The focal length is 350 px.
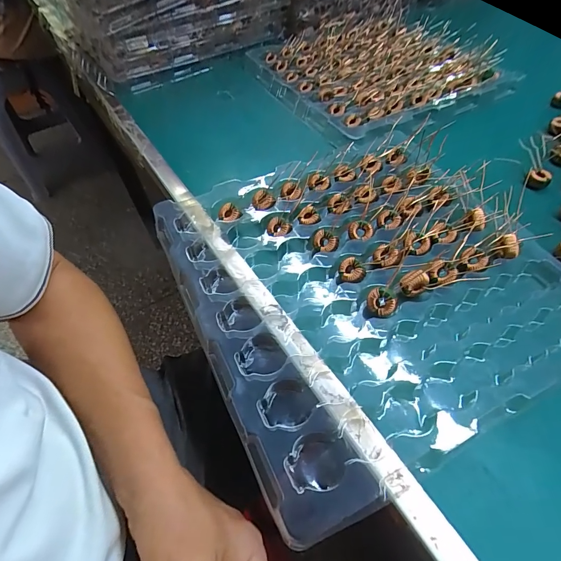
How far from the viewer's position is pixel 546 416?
0.759 feet

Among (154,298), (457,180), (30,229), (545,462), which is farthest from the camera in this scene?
(154,298)

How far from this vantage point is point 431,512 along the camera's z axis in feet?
0.657

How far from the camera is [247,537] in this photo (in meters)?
0.244

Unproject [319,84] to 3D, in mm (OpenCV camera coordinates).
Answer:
(55, -280, 501)

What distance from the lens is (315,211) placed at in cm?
33.0

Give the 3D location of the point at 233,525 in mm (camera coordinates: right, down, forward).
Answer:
(-33, 171, 245)

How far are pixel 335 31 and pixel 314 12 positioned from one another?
11.7cm

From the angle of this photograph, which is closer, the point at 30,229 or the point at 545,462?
the point at 545,462

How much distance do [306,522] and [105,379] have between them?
0.197 metres

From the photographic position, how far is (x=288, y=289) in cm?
29.5

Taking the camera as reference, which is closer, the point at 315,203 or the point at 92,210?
the point at 315,203

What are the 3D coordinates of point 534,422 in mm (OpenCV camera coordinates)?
(166, 93, 229)

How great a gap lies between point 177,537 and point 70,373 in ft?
0.517

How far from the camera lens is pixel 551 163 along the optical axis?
0.377 meters

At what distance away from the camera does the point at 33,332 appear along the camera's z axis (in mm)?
313

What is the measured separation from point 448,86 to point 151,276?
3.396 feet

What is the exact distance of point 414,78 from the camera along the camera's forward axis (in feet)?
1.598

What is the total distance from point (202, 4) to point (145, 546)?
0.634 metres

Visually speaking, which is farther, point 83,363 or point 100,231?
point 100,231

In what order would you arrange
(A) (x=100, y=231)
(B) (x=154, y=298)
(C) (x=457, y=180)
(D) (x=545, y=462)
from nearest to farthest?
(D) (x=545, y=462), (C) (x=457, y=180), (B) (x=154, y=298), (A) (x=100, y=231)

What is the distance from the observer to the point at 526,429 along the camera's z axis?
22.7 centimetres

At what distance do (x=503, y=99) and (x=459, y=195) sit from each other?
23.8 centimetres
